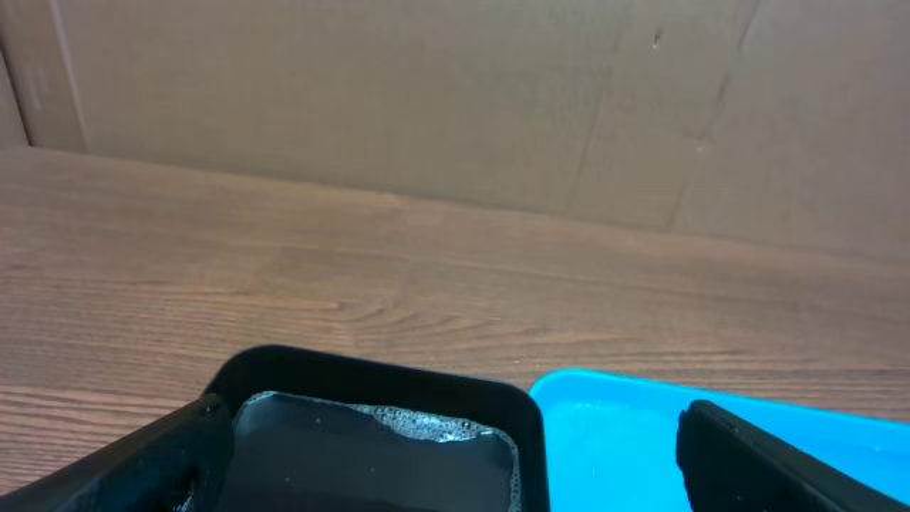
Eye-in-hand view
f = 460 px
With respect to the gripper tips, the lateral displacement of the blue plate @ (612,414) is 0.110 metres right.
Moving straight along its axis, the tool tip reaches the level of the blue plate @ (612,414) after 0.174 metres.
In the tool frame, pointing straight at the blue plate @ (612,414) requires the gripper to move down.
